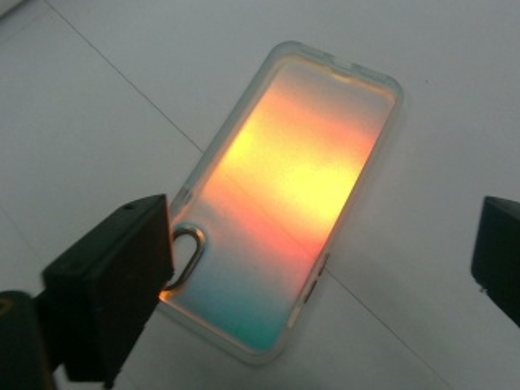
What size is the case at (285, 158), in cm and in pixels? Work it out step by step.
Physical size ≈ 15.5 cm
Edge pixels: (198, 333), (335, 59)
Apparent size = √((335 − 198)² + (333 − 59)²) = 306 px
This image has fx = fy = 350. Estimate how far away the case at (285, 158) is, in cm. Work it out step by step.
Depth = focal length × physical size / apparent size = 350 × 15.5 / 306 = 17.7 cm
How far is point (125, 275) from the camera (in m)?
0.069
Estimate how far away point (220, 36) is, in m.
0.203
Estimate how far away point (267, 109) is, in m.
0.186
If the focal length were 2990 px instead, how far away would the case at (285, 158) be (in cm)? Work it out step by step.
Depth = focal length × physical size / apparent size = 2990 × 15.5 / 306 = 151.5 cm
